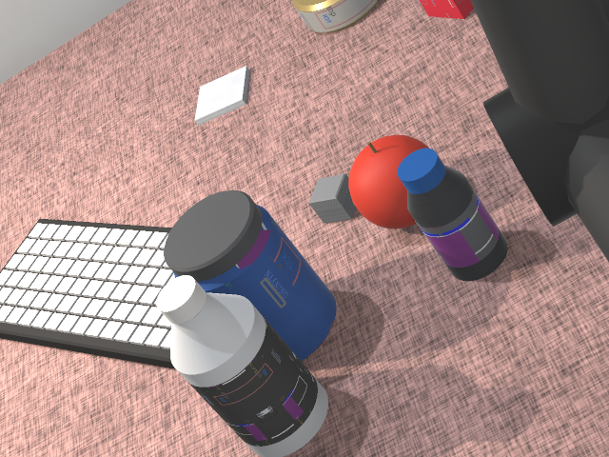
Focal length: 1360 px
[INFO] the surface at [253, 317] or the keyboard at [83, 291] in front: the surface at [253, 317]
[INFO] the bottle at [451, 216] → the jar at [252, 267] length: 14 cm
[INFO] range to the cube at [332, 199]: 106 cm
[INFO] the surface at [599, 153] depth (from camera): 56 cm
